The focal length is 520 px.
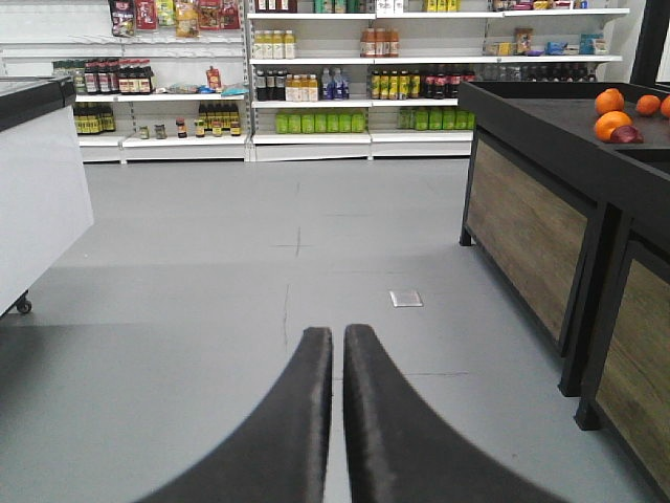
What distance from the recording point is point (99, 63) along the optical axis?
12.552 ft

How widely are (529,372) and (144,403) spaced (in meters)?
1.142

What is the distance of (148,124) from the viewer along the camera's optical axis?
4.104 metres

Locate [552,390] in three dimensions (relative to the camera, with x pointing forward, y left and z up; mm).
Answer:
(1522, -639, -453)

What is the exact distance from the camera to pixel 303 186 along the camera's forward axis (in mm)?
3377

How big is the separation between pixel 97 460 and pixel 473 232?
1679mm

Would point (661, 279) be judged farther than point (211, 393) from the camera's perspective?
No

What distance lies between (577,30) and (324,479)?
4.697 m

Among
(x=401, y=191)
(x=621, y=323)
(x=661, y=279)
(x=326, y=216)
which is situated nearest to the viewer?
(x=661, y=279)

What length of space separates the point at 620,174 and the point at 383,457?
1193 millimetres

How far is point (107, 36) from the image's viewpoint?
3.905 metres

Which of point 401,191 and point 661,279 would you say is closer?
point 661,279

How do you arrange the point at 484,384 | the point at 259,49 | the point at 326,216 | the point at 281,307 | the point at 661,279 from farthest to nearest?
the point at 259,49 → the point at 326,216 → the point at 281,307 → the point at 484,384 → the point at 661,279

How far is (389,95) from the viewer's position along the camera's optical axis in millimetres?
3932

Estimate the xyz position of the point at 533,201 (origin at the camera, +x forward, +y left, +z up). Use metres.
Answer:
(1.666, -0.642, 0.107)

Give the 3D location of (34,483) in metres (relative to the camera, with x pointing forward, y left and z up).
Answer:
(1.243, 0.710, -0.591)

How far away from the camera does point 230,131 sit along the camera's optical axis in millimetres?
3946

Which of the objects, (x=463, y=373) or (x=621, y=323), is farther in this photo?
(x=463, y=373)

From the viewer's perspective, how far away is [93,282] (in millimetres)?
2170

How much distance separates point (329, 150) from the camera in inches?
154.59

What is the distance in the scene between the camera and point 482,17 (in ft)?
12.321

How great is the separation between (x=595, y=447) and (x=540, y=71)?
3.324m

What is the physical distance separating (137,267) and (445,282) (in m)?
1.333
